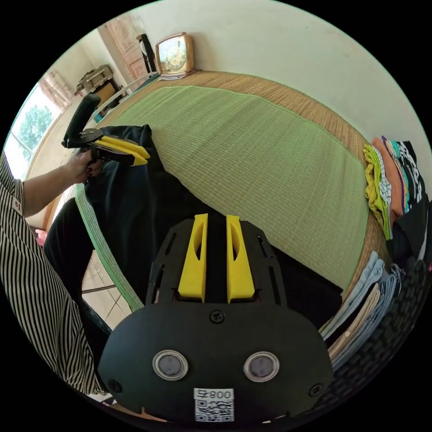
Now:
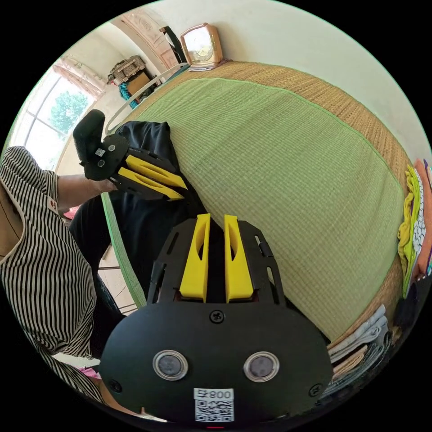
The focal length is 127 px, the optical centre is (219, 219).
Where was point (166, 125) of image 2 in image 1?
[148, 127]
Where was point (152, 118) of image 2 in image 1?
[128, 123]
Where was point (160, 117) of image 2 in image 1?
[137, 121]
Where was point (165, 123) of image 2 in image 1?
[147, 125]
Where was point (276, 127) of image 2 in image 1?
[252, 125]
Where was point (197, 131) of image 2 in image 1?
[181, 131]
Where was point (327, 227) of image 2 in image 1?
[309, 195]
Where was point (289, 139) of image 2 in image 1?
[265, 134]
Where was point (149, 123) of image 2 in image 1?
[128, 127]
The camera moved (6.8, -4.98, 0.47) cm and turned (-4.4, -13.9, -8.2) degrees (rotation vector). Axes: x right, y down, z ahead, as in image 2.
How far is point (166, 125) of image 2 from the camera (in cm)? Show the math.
Same point in image 1: (148, 127)
Lens distortion: too large to triangulate
Estimated depth ≈ 35.4 cm
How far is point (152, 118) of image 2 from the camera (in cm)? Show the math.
Same point in image 1: (128, 123)
Lens distortion: too large to triangulate
Estimated depth ≈ 45.9 cm
